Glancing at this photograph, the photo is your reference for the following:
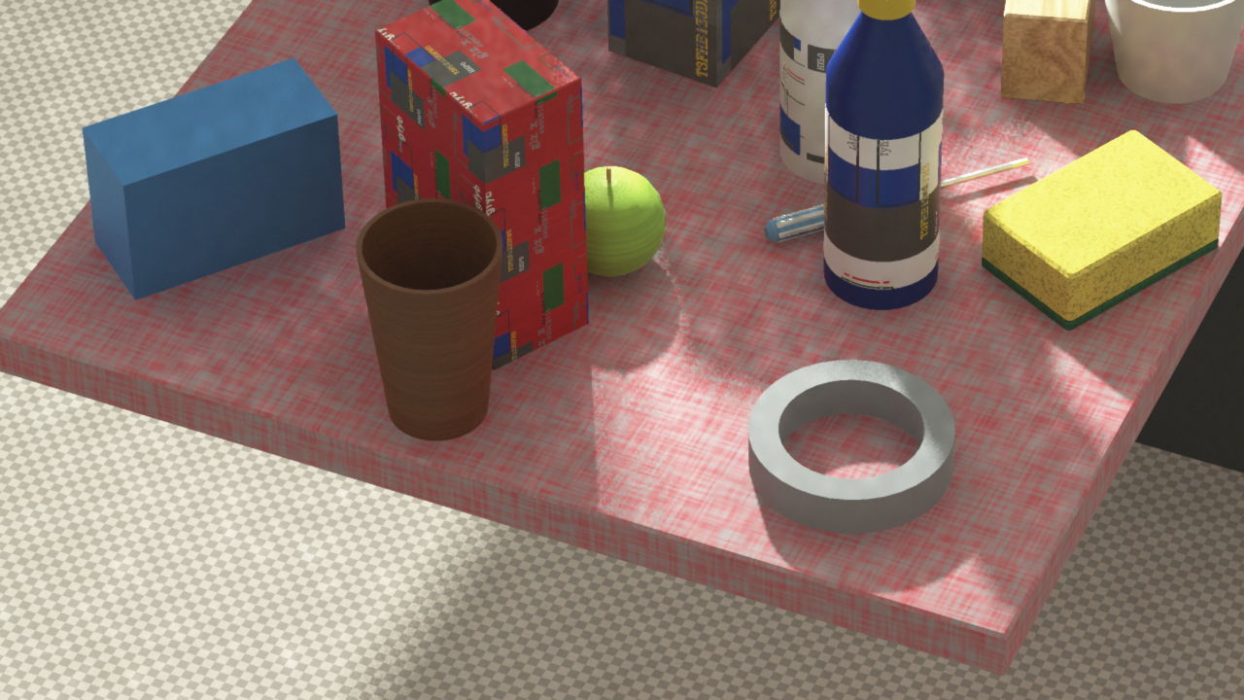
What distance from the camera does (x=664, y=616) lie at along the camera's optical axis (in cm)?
382.2

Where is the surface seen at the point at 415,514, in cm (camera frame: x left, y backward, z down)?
(15.6, -390.8, 12.4)

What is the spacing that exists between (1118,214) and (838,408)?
194mm

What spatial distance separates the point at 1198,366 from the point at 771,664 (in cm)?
40.1

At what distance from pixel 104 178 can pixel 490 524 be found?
115.4cm

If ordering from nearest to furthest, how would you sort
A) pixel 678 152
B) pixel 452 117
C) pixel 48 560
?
1. pixel 452 117
2. pixel 678 152
3. pixel 48 560

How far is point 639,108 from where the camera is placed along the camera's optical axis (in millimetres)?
2921

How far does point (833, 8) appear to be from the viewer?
9.158 feet

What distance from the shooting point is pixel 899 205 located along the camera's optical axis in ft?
8.99

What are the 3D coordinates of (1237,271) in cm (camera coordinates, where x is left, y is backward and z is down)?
(-45.2, -380.2, -5.7)

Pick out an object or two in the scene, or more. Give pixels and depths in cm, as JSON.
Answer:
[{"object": "box", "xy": [493, 154], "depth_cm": 266.2}]

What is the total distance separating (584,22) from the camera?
2.98 m

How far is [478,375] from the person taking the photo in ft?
8.85

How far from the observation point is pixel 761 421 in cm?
268.9

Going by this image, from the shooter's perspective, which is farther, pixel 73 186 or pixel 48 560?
pixel 73 186

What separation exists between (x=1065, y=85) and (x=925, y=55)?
226 millimetres

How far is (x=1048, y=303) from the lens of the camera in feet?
9.11

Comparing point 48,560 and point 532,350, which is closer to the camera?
point 532,350
